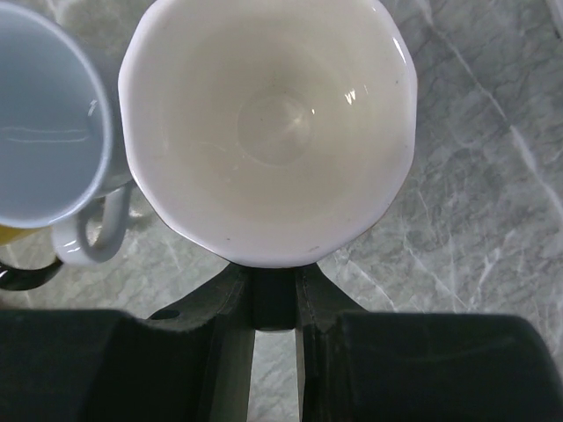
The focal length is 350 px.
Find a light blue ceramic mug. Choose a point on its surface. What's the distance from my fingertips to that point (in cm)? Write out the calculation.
Where the fingertips would meet: at (275, 252), depth: about 14.9 cm
Light blue ceramic mug: at (65, 83), depth: about 17.7 cm
Forward = object depth - fingertip depth = 17.7 - 14.9 = 2.8 cm
Right of the fingertips: about -11.0 cm
Down from the fingertips: about -8.4 cm
Total distance = sqrt(forward^2 + right^2 + down^2) = sqrt(2.8^2 + (-11.0)^2 + (-8.4)^2) = 14.1 cm
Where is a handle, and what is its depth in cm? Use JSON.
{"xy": [69, 236], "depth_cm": 15.2}
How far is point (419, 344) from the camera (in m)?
0.032
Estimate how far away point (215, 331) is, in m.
0.062
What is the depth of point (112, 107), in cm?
13.0
